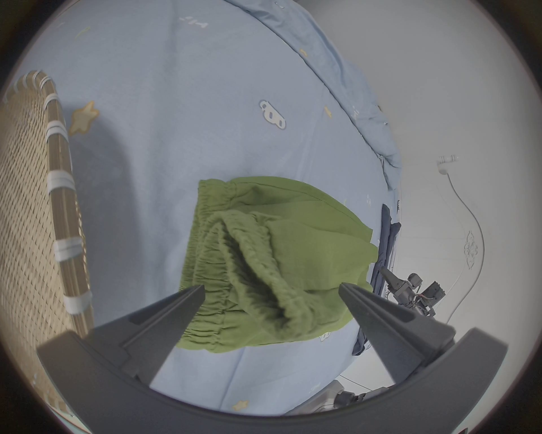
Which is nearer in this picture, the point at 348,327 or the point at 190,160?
the point at 190,160

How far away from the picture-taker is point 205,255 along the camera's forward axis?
0.103 m

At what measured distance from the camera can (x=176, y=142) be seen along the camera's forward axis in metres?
0.115

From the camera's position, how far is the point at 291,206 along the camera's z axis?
0.585ft

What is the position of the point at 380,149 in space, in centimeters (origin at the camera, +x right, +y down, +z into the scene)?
(49.4, -30.3, 52.0)

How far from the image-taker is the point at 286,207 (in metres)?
0.173

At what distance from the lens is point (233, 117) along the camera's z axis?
15.1 cm

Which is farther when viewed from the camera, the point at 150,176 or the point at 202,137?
the point at 202,137

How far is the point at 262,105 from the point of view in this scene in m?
0.177

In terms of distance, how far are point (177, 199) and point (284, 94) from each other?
239mm

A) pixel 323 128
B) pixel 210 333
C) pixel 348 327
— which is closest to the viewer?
pixel 210 333

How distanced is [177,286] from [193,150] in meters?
0.133

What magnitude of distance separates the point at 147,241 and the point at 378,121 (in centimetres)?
76.0

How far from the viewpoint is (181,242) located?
0.393 ft

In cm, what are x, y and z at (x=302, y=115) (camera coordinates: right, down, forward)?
(5.8, -18.7, 23.0)

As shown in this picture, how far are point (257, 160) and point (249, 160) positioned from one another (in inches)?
0.40

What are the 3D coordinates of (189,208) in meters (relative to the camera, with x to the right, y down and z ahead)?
(-0.076, -0.008, 0.125)

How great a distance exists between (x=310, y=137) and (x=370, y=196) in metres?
0.361

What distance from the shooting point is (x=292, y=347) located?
0.211 m

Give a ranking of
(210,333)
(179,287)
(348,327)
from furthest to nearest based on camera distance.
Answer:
1. (348,327)
2. (179,287)
3. (210,333)

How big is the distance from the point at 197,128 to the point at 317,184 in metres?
0.200

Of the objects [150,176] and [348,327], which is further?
[348,327]

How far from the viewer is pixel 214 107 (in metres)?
0.136
